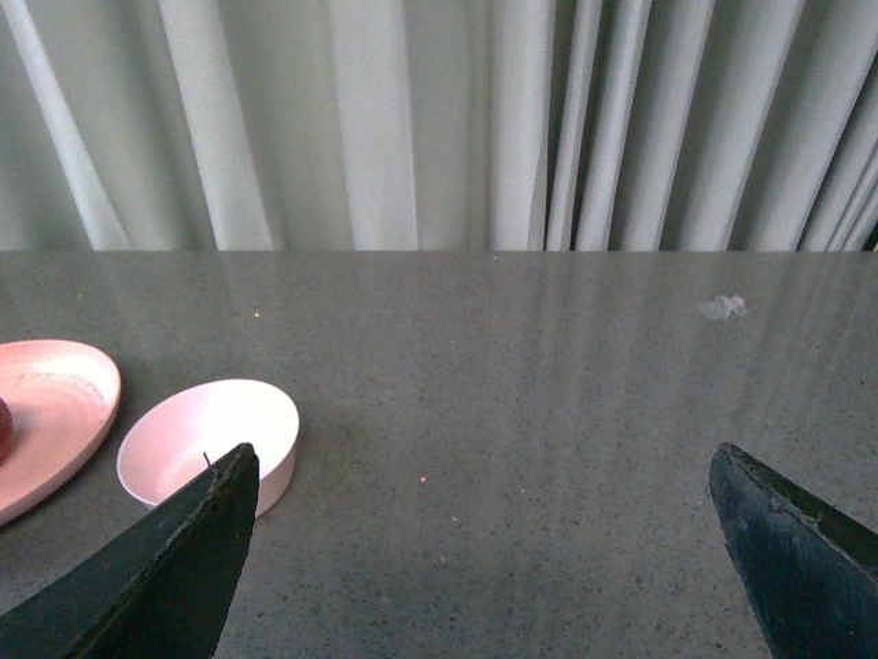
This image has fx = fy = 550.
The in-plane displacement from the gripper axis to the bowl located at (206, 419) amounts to 7.4 inches left and 7.7 inches down.
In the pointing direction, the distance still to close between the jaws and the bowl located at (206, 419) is 10.0 inches.
